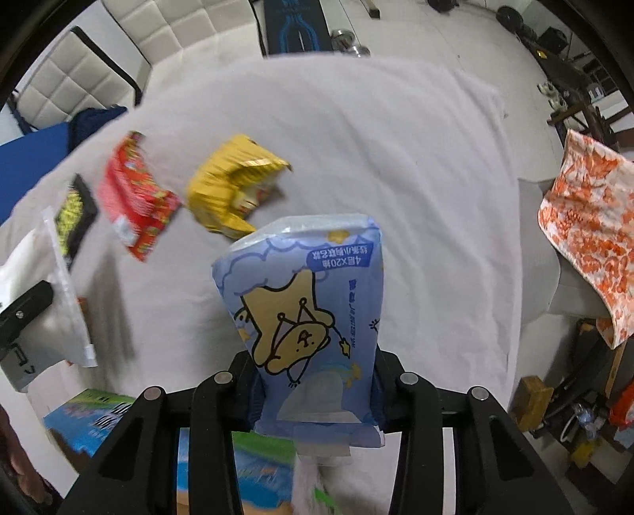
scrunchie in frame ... 0
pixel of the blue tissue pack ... column 309, row 309
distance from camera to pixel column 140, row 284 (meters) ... 0.114
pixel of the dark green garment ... Not in frame
